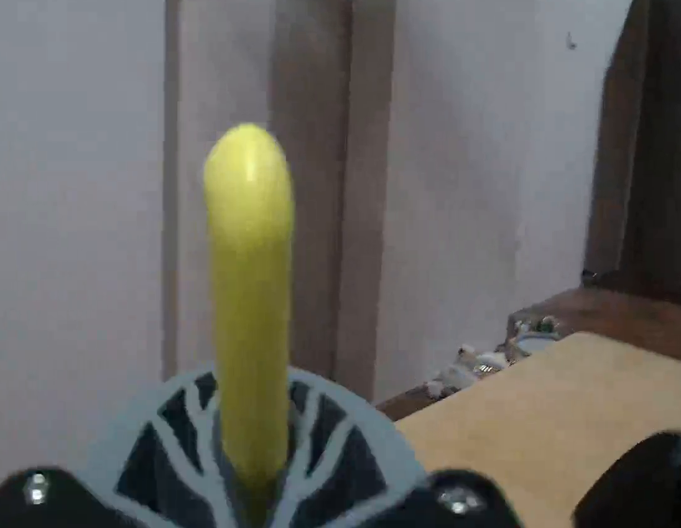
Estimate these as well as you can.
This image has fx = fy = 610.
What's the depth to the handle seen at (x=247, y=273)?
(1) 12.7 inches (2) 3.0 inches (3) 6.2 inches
(2) 3.0 inches

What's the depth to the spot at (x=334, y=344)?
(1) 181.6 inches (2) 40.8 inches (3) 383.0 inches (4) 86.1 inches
(4) 86.1 inches

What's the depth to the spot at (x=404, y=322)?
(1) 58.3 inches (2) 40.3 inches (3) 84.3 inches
(3) 84.3 inches

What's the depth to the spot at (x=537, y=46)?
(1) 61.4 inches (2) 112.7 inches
(2) 112.7 inches

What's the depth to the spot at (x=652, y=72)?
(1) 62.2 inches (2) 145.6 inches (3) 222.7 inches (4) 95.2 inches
(2) 145.6 inches

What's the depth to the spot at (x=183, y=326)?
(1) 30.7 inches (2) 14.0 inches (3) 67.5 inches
(3) 67.5 inches

